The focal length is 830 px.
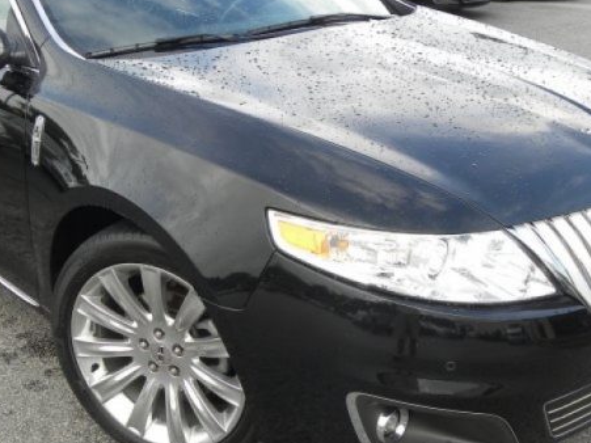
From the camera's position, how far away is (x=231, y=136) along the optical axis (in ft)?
7.18

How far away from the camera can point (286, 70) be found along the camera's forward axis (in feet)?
8.73

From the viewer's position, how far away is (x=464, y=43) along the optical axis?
3153 millimetres

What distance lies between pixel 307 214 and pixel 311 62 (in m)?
0.91

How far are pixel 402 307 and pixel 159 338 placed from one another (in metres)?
0.81

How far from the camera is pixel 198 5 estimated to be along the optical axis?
10.1 ft

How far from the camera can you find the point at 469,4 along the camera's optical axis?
12129mm

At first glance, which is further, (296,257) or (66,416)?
(66,416)

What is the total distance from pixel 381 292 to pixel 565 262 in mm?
452

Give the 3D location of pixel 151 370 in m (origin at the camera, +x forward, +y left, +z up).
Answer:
(2.46, 0.43, -0.45)

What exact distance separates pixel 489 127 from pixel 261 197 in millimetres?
704

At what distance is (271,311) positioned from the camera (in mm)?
2034

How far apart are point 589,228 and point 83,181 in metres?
1.39

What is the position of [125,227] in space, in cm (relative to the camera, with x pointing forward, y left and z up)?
(239, 50, -2)

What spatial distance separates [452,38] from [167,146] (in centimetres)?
145

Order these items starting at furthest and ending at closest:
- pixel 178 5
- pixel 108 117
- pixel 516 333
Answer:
pixel 178 5 → pixel 108 117 → pixel 516 333

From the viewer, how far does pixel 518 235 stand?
1999 mm

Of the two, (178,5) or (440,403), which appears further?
(178,5)

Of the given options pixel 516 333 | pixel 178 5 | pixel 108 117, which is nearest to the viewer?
pixel 516 333

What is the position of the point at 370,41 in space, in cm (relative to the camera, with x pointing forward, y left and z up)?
(307, -27, 66)

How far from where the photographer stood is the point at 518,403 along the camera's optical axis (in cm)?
202

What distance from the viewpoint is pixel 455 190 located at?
2047 millimetres

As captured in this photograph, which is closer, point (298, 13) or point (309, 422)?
point (309, 422)
